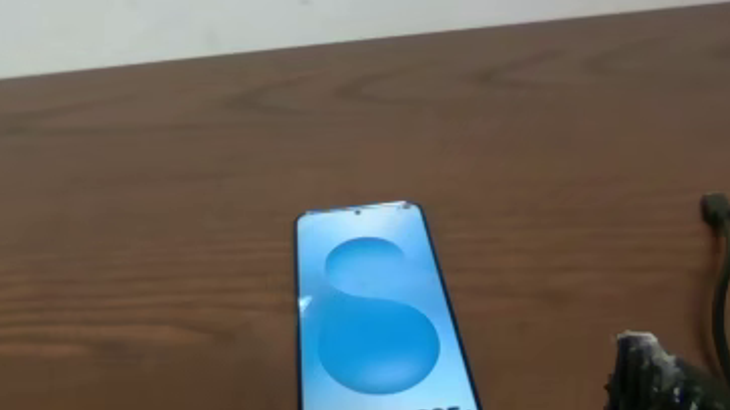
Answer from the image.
### Should the end effector go left or right so it's aligned with the phone at (x=389, y=406)?
A. left
B. right
B.

### Going by the picture from the wrist, should the gripper shift up or shift down to point at the phone at (x=389, y=406)?
A. up
B. down
B.

### What forward distance along the tool axis separates the fingertips from the phone at (x=389, y=406)?
A. 12.4 cm
B. 7.4 cm
C. 4.5 cm
A.

